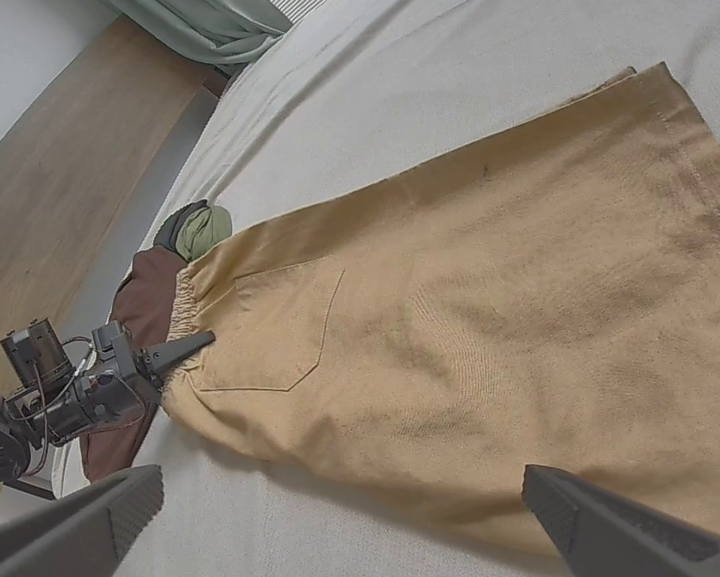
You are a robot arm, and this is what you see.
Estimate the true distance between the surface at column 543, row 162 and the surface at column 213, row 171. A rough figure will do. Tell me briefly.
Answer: Just about 74cm.
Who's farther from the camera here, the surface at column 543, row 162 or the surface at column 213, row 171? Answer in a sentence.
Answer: The surface at column 213, row 171 sits farther back.
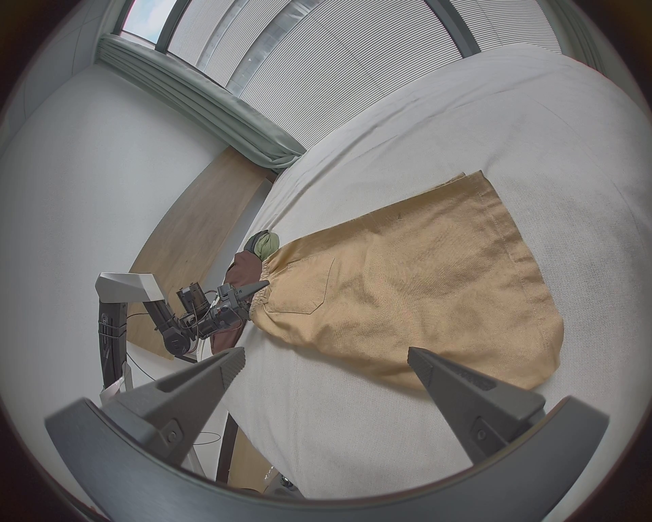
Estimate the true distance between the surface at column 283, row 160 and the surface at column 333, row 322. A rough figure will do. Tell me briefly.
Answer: Just about 135cm.
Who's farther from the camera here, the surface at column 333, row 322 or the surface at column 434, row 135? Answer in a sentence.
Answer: The surface at column 434, row 135 sits farther back.
